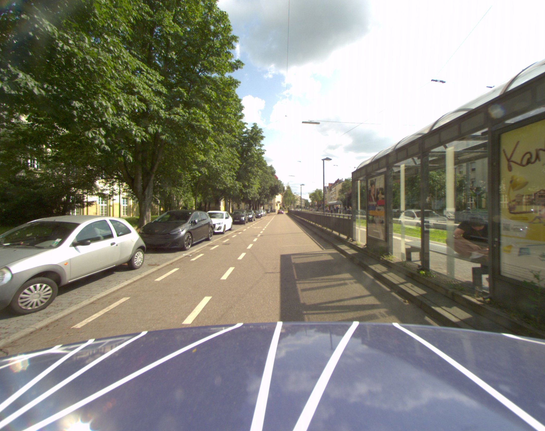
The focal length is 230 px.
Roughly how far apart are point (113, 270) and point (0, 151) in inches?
440

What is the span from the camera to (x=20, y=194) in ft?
59.5

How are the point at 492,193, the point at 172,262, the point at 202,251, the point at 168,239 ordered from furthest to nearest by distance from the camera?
the point at 202,251 > the point at 168,239 > the point at 172,262 > the point at 492,193

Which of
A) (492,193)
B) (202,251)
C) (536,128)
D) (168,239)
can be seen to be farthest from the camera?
(202,251)

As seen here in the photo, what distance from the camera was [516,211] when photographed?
2400mm

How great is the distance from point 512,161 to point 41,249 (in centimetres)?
815

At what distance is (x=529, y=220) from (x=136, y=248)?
7302 millimetres

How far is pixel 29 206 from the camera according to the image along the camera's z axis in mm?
17697

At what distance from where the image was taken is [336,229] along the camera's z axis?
1061cm

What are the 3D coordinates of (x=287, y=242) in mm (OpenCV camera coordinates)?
(736, 1289, 10986)

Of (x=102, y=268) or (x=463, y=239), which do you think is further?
(x=102, y=268)

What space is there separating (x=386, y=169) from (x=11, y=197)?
85.7ft

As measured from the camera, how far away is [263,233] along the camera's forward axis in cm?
1537

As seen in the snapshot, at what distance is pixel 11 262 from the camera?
3.68 m

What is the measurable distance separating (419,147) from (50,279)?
675 cm

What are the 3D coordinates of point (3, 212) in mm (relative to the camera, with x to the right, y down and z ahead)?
(-19270, -230, 16882)

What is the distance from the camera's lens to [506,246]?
255 cm

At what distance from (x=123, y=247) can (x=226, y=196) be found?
2731cm

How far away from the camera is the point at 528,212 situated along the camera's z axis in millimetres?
2290

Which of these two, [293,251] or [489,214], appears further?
[293,251]

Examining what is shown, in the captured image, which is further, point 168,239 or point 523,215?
point 168,239

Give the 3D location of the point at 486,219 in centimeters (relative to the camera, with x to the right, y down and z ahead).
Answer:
(269, 4, 274)

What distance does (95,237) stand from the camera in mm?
5199
